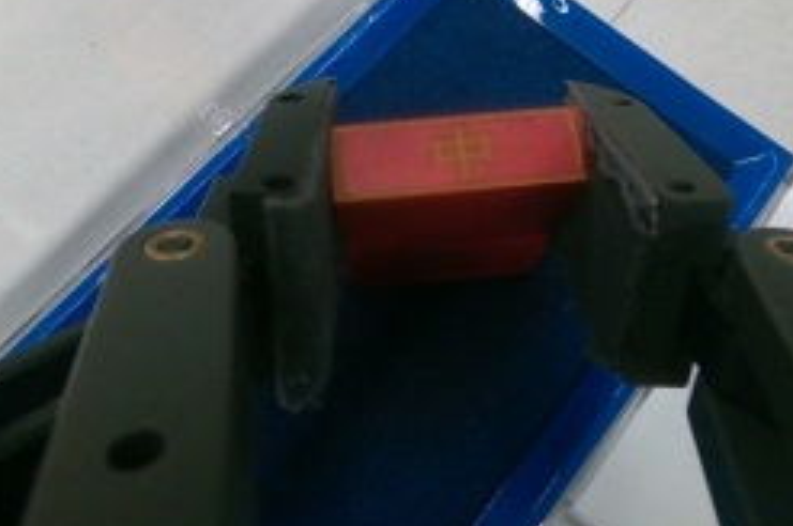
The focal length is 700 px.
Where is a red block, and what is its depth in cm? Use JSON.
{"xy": [454, 184], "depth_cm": 9.4}
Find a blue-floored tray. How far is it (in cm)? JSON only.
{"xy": [418, 473], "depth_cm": 11.2}
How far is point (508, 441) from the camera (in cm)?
11.4
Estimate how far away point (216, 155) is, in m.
0.121
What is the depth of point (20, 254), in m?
0.136
